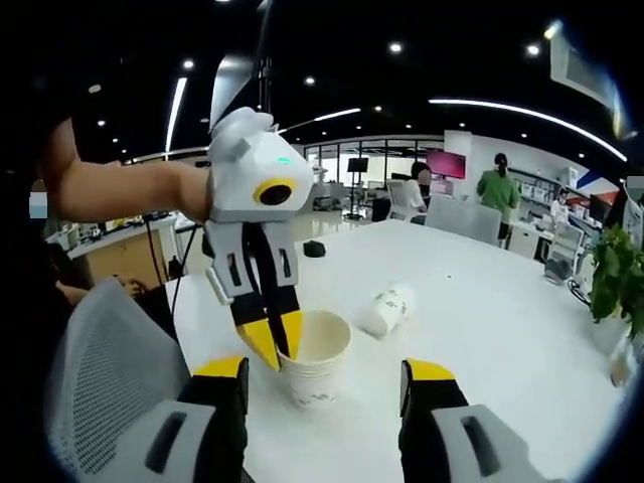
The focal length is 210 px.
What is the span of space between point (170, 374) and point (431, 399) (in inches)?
12.85

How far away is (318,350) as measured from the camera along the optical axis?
214 millimetres

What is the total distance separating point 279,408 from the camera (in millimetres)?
198

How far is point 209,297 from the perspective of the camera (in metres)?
0.415

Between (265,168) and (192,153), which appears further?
(192,153)

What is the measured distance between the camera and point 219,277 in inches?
5.90

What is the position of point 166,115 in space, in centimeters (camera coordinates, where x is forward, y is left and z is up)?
(251.0, 296.4, 268.5)

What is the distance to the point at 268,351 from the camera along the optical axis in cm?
15.4

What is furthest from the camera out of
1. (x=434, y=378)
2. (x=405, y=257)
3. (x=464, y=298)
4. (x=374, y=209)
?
(x=374, y=209)

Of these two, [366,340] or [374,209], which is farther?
[374,209]

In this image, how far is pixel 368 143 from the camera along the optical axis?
5.081 m

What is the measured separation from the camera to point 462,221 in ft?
3.150

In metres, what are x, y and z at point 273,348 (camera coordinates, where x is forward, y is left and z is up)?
(0.157, 0.040, -0.075)

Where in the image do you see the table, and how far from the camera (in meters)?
(483,332), 0.298 meters

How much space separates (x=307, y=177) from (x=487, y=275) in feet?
2.190

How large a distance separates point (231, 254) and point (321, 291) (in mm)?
314

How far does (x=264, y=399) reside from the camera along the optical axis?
8.16 inches

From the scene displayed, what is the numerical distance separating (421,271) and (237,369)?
1.882 ft
